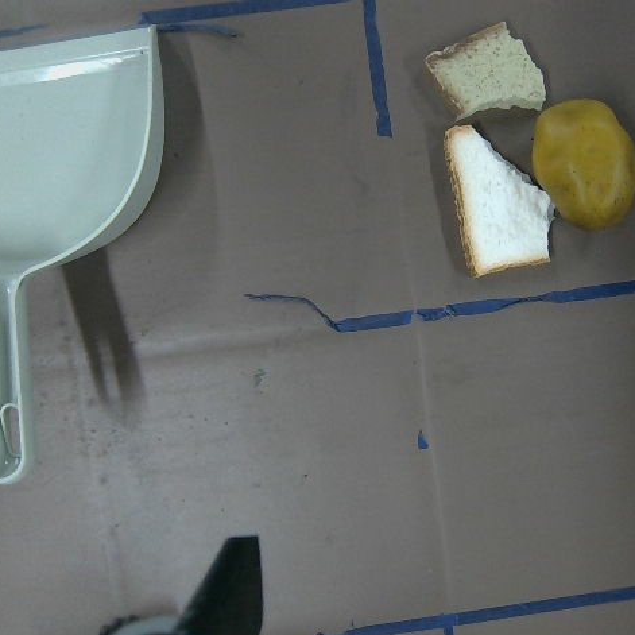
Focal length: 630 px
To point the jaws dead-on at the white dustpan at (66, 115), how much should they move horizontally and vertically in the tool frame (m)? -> 0.255 m to the left; 0.174 m up
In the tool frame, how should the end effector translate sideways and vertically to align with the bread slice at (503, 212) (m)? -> 0.060 m to the right; 0.105 m up
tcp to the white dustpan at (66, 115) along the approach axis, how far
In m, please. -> 0.309 m
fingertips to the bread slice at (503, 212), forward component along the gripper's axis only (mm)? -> 308 mm
